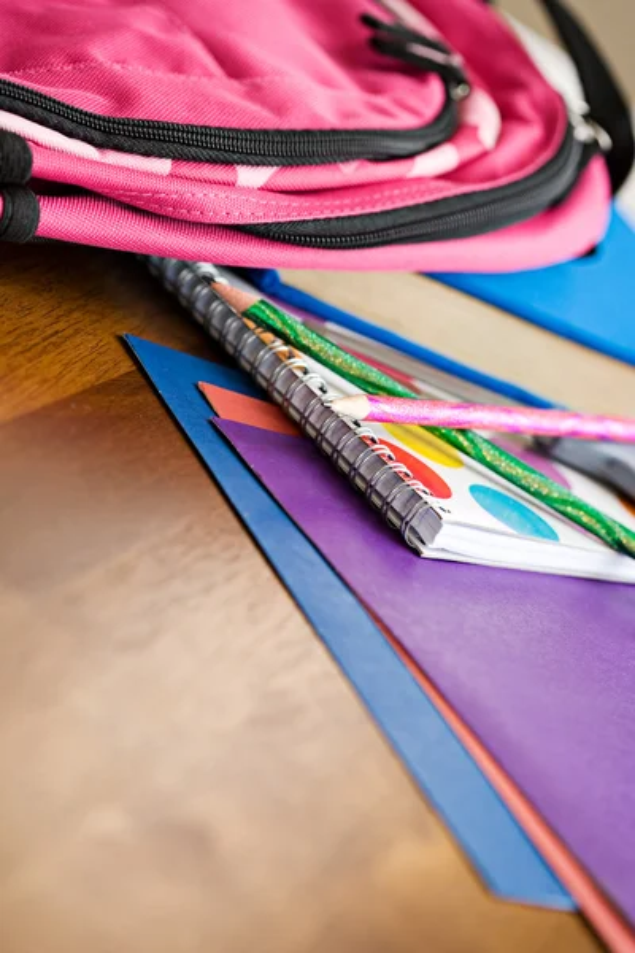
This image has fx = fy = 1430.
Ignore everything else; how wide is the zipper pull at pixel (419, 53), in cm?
Best guess: 1.2 centimetres.
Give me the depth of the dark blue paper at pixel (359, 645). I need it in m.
Depth: 0.377 metres.
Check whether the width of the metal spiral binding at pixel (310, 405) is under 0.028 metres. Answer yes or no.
yes
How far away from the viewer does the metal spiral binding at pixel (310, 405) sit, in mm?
About 429 millimetres.
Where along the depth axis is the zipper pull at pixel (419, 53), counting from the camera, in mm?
The zipper pull at pixel (419, 53) sits about 547 millimetres away.
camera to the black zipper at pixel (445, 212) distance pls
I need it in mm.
Looks like 491 millimetres.
